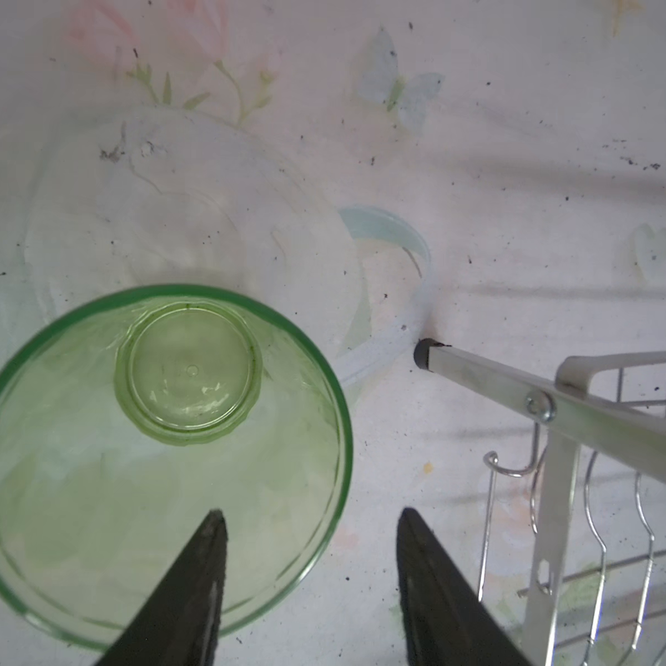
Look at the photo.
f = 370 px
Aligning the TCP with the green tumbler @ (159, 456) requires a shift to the left.
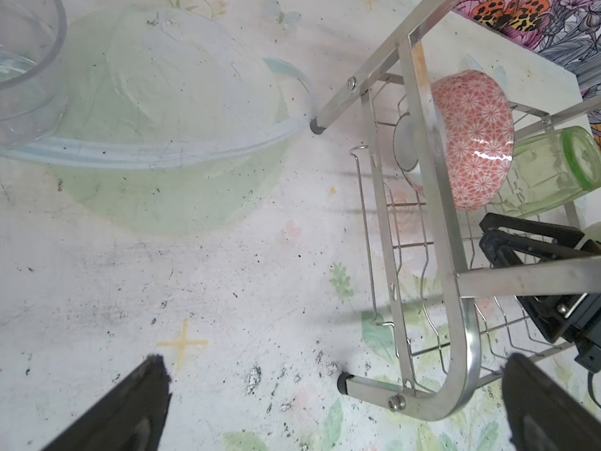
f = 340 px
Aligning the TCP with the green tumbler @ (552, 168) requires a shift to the right.
